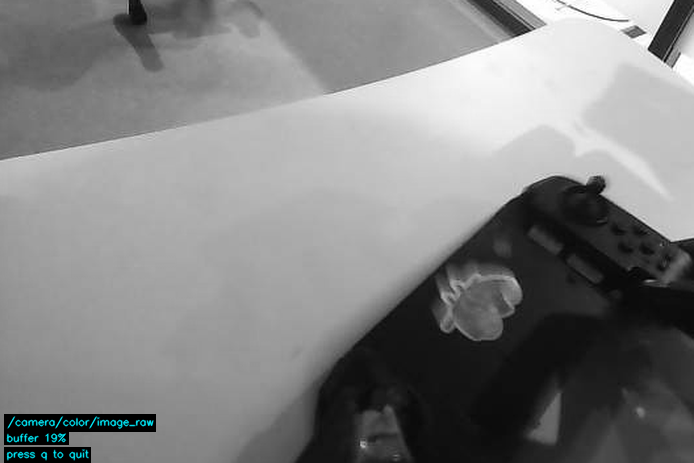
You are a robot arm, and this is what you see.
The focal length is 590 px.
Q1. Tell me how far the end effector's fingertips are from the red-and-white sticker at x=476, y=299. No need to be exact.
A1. 22 centimetres.

